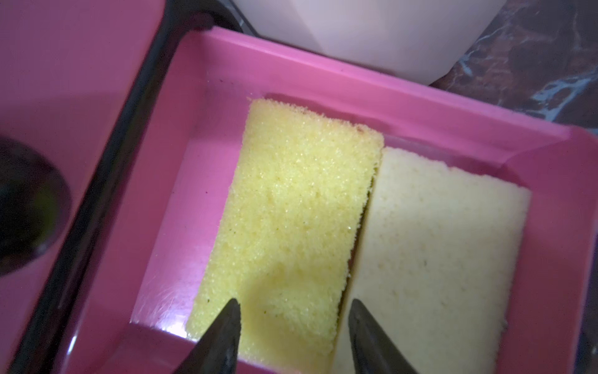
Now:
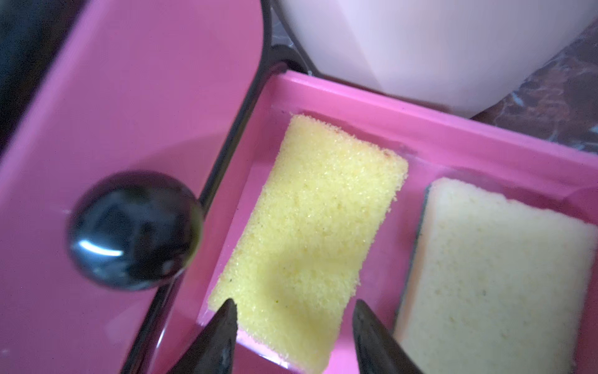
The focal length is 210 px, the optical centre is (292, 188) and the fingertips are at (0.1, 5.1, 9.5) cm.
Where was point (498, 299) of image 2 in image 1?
[438, 267]
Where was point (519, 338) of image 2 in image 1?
[457, 304]
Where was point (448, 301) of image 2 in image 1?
[390, 274]
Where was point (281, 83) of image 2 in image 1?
[212, 44]
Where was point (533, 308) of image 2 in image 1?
[470, 273]
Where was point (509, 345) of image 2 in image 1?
[448, 312]
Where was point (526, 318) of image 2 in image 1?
[464, 284]
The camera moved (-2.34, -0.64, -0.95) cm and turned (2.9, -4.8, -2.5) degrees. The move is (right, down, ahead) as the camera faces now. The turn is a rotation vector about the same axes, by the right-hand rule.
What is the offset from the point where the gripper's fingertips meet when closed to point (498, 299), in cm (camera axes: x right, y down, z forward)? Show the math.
Match in image 1: (438, 267)
Lens distortion: small
With the camera's turn undone = (438, 267) rotated by (-2.9, 4.8, 2.5) degrees = (465, 292)
Shift in x = 465 - 498 = -33 px
Pixels from centre = 465 - 292 = 173 px
Depth = (focal length * move right - pixels from centre * move ahead) / shift = (210 * (-2.34) - 173 * (-0.95)) / (-33) = (-491.4 - (-164.35)) / (-33) = -327.05 / (-33) = 9.9 cm
Right of the camera ~ 9.8 cm
Down from the camera ~ 4.9 cm
Offset = (right, down, depth) - fingertips = (9.8, 4.9, 9.9) - (0.1, 5.1, 9.5) = (9.7, -0.2, 0.4) cm
If I closed now, would that point be between the fingertips? no
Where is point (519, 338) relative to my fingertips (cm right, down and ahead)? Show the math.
Match in image 1: (457, 304)
Lens distortion: small
With the camera's turn undone = (457, 304) rotated by (-2.9, 4.8, 2.5) degrees = (488, 336)
Shift in x = 488 - 519 = -31 px
Pixels from centre = 488 - 292 = 196 px
Depth = (focal length * move right - pixels from centre * move ahead) / shift = (210 * (-2.34) - 196 * (-0.95)) / (-31) = (-491.4 - (-186.2)) / (-31) = -305.2 / (-31) = 9.8 cm
Right of the camera ~ 10.7 cm
Down from the camera ~ 6.5 cm
Offset = (right, down, depth) - fingertips = (10.7, 6.5, 9.8) - (0.1, 5.1, 9.5) = (10.6, 1.4, 0.3) cm
If I closed now, would that point be between the fingertips? no
